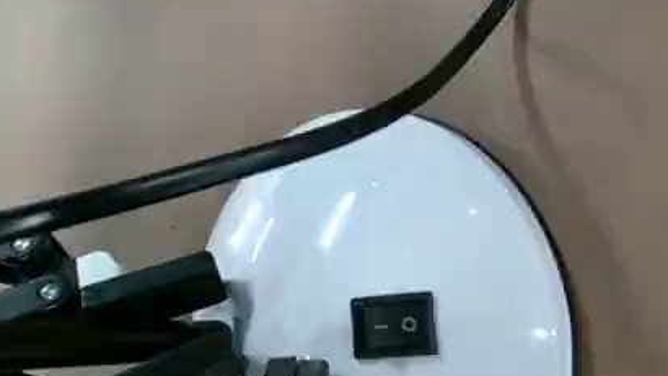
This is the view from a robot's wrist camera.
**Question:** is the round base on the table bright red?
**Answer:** no, the round base is white.

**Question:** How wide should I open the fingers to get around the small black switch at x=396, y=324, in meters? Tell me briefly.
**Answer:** Close to 0.016 m.

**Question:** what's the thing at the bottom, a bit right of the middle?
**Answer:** a black rocker switch

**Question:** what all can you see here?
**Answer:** a round white base with a black rocker switch, a curved black tube or cable, and black gripper parts on a brown surface.

